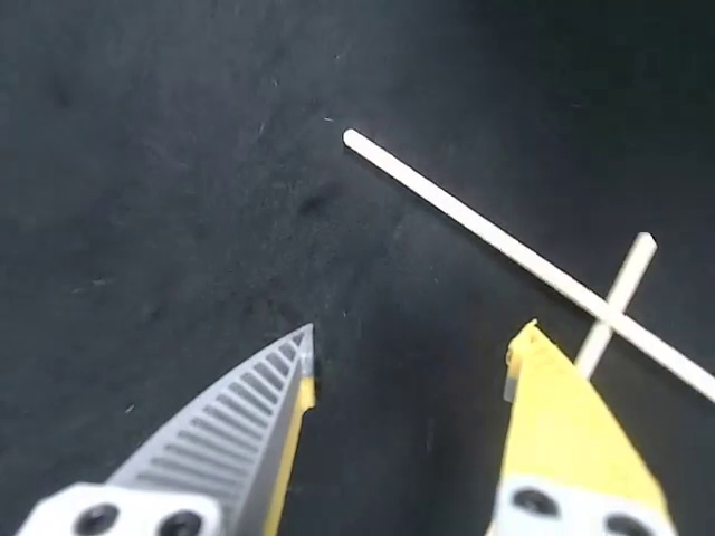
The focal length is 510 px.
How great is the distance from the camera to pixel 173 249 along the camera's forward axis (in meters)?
0.163

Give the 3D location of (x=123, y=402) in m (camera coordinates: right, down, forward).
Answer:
(-0.070, 0.044, 0.160)

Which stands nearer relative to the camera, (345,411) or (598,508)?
(598,508)

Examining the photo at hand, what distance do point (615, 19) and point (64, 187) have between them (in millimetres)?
203

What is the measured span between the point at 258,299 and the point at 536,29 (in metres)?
0.139

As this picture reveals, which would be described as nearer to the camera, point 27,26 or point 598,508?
point 598,508

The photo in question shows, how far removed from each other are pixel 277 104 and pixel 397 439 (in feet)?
0.397

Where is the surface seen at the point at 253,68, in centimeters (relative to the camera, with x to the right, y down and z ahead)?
(-3.0, -6.4, 16.8)

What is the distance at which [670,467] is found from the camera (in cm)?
19.6

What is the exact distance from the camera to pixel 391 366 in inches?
6.91

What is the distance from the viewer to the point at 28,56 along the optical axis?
156mm

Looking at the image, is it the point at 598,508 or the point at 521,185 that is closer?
the point at 598,508

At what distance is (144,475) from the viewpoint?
82 millimetres

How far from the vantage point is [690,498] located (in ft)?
0.648

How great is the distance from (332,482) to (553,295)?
10.3cm

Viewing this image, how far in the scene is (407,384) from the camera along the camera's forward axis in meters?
0.177

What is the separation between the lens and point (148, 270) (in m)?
0.162

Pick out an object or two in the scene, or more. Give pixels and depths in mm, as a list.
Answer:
- long stick (525,256): 184 mm
